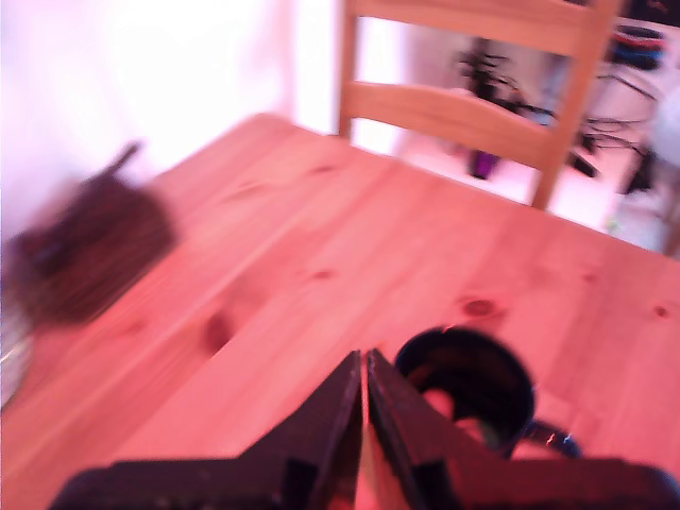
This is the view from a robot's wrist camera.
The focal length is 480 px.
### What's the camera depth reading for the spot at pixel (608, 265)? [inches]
About 17.9 inches.

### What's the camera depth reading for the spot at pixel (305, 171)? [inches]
About 22.6 inches.

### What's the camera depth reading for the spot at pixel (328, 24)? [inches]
About 29.6 inches.

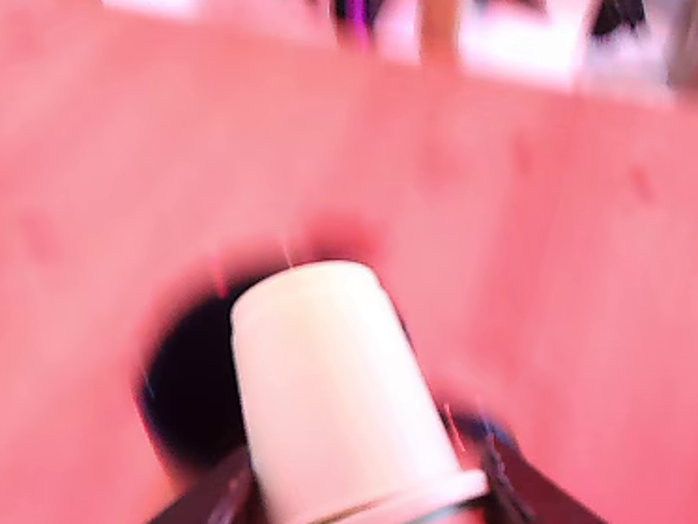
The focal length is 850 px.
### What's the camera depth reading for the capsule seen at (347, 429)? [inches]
About 4.3 inches.

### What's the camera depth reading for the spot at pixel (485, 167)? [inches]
About 17.9 inches.

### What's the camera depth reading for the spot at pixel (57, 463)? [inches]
About 13.6 inches.

